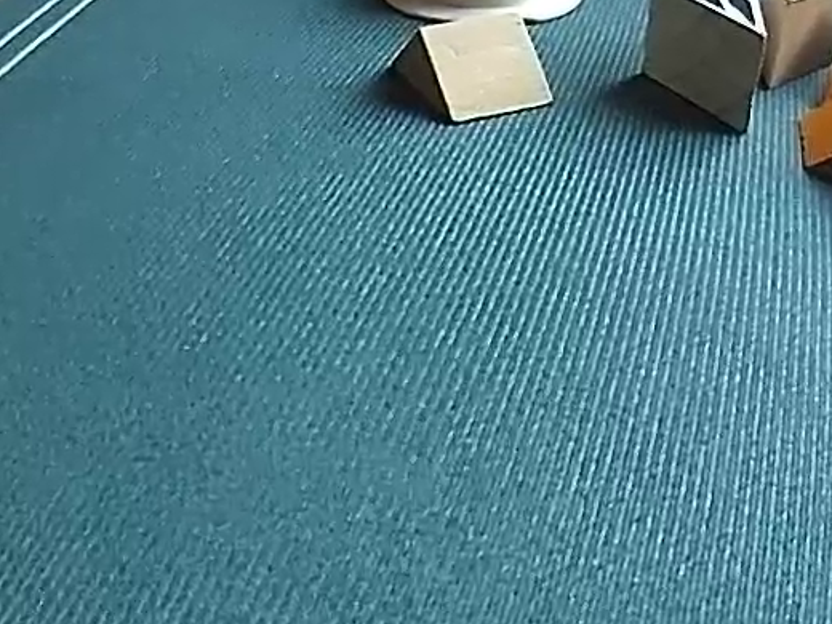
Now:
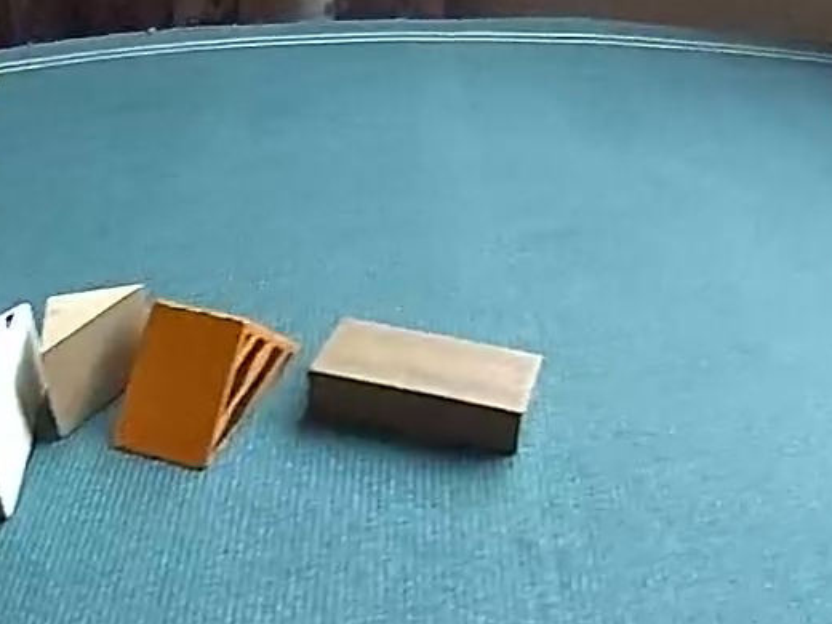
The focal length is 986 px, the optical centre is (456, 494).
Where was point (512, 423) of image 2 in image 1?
out of view
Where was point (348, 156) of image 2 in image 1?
out of view
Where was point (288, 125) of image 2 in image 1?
out of view
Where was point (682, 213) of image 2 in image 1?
out of view
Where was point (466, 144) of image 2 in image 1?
out of view
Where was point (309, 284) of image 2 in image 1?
out of view
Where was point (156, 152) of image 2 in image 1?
out of view
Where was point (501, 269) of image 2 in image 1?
out of view
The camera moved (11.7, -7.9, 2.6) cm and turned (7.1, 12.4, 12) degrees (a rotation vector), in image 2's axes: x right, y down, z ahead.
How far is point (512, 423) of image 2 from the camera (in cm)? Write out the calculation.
Match in image 1: out of view, so can't triangulate
Estimated depth ~ 25.2 cm
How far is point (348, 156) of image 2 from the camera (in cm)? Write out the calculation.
Match in image 1: out of view, so can't triangulate
Estimated depth ~ 39.0 cm
